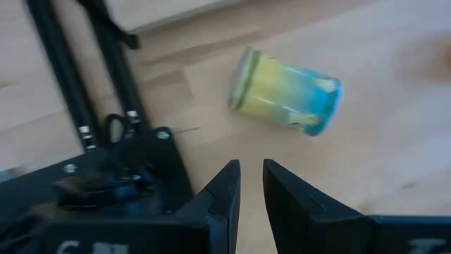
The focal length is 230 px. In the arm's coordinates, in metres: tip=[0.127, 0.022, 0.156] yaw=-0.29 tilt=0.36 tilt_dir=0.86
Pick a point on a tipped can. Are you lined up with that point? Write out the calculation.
Tipped can: pixel (286, 99)
Spot straight below the gripper: (215, 141)
Error right in the image ≈ 0.062 m
Error up in the image ≈ 0.045 m
Image right, in the arm's axes = (cos(yaw), sin(yaw)) = (cos(-0.29), sin(-0.29)) = (0.958, -0.286)
Image up, in the arm's axes = (-sin(yaw), cos(yaw)) = (0.286, 0.958)
Move = error right × image right + error up × image up = 0.062 × (0.958, -0.286) + 0.045 × (0.286, 0.958) = (0.072, 0.025) m
New position = tip + move = (0.127, 0.022) + (0.072, 0.025) = (0.199, 0.047) m
Length of the move = √(0.072² + 0.025²) = 0.076 m
Lined up (within 0.02 m)? 0.076 ≥ 0.02, so no
